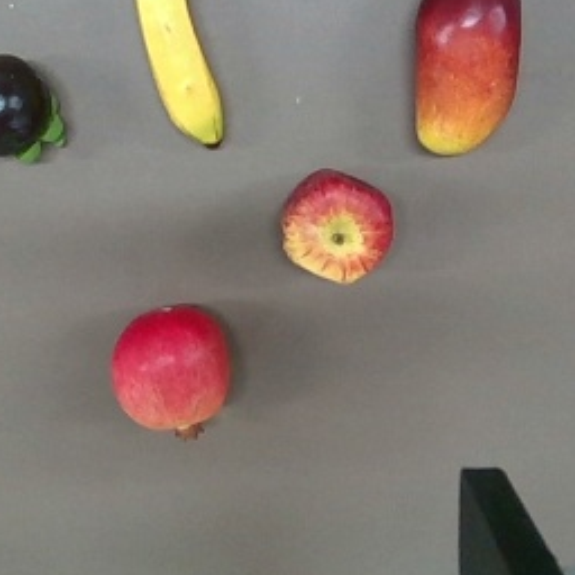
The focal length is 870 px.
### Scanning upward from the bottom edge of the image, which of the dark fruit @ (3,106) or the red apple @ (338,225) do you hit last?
the dark fruit

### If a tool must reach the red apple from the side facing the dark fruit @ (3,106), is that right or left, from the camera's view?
left

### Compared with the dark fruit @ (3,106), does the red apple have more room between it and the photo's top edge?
yes

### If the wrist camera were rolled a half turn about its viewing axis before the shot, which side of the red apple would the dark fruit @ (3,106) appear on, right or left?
right

